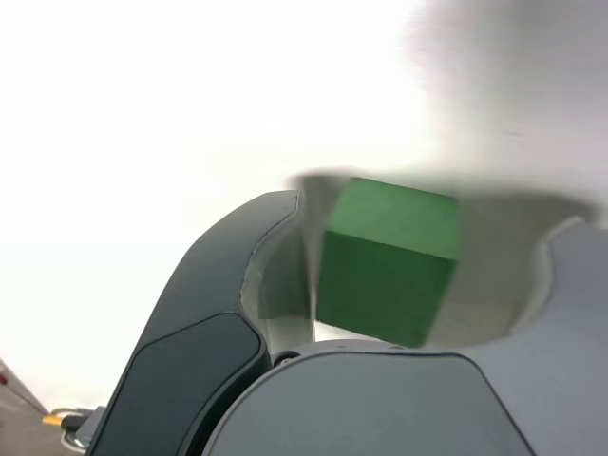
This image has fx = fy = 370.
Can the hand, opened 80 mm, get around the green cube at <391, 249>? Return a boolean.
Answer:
true
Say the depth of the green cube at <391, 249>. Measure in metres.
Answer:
The depth is 0.108 m.
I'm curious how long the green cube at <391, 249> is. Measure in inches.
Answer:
Looks like 2.1 in.
